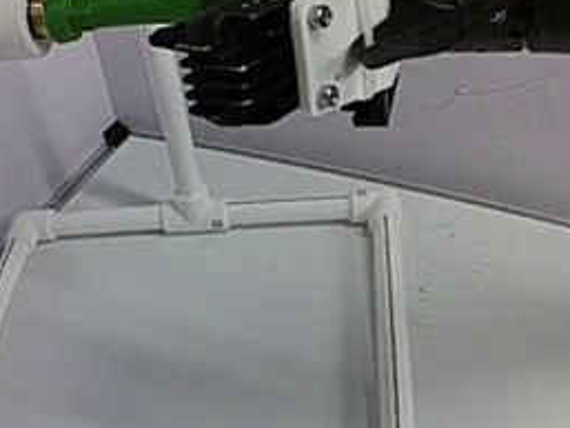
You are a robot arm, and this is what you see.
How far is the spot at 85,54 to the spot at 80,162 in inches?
Around 5.3 in

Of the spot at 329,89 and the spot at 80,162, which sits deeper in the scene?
The spot at 80,162

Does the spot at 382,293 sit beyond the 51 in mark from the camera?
No

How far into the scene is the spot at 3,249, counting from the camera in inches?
Around 31.2 in

